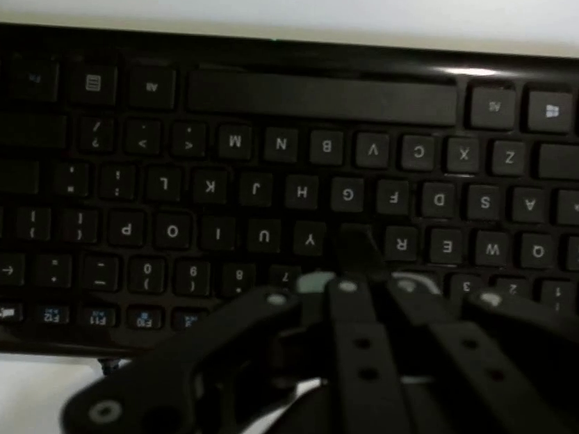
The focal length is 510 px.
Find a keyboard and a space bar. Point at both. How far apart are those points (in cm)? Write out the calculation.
Keyboard: at (72, 179), depth ≈ 20.8 cm
Space bar: at (224, 92), depth ≈ 20.7 cm
Gap across the image ≈ 7.1 cm
Depth gap = 20.8 − 20.7 = 0.1 cm
Total distance = √(gap across the image² + depth gap²) = √(7.1² + 0.1²) = 7.1 cm
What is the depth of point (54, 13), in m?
0.22
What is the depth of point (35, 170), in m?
0.21
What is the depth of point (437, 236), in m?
0.21
